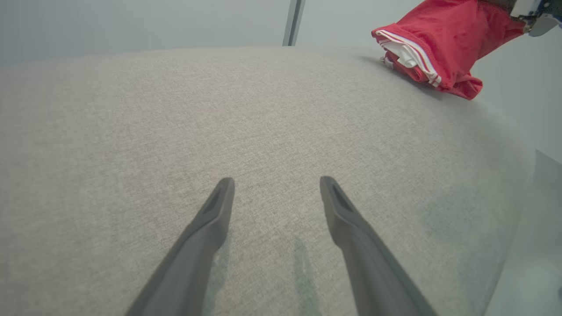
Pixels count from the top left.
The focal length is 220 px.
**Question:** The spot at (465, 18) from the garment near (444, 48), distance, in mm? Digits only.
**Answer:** 63

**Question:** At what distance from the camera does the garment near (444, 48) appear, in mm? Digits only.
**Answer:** 372

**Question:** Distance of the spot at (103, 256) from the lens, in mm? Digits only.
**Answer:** 106

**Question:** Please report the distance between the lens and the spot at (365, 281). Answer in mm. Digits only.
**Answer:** 60

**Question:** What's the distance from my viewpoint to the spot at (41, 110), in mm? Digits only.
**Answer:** 170

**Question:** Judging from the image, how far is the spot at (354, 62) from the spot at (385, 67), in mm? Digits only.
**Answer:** 73

